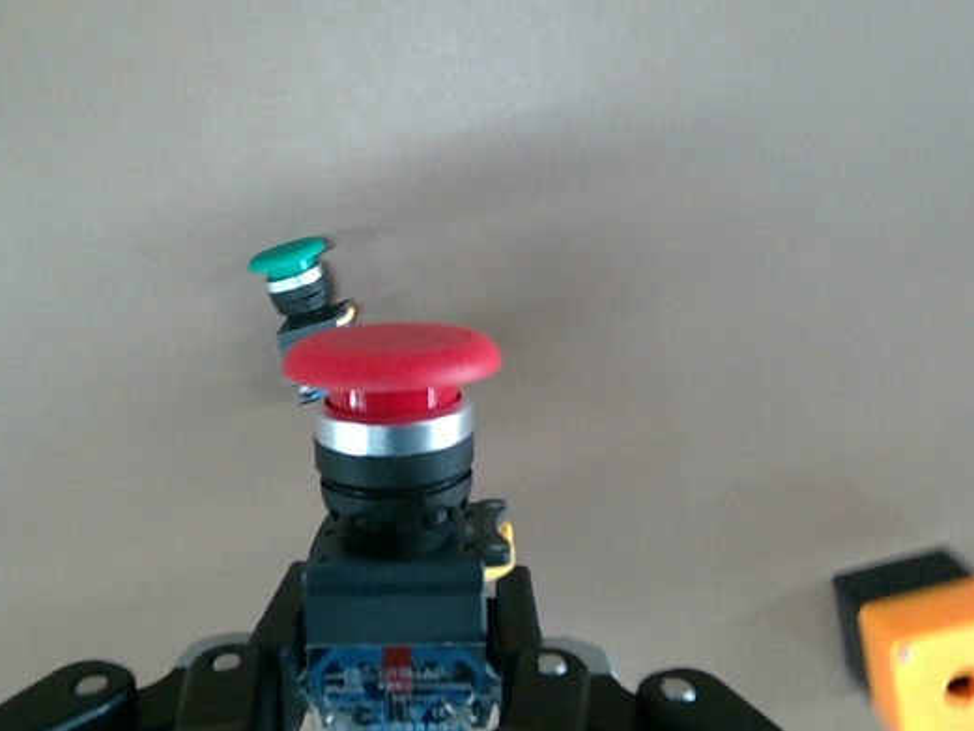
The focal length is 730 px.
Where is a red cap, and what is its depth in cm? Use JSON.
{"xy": [391, 363], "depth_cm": 12.5}
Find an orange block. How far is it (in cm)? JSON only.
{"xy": [945, 660], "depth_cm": 38.3}
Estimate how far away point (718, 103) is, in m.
0.357
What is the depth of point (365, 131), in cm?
35.9
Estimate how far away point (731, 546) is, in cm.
43.2
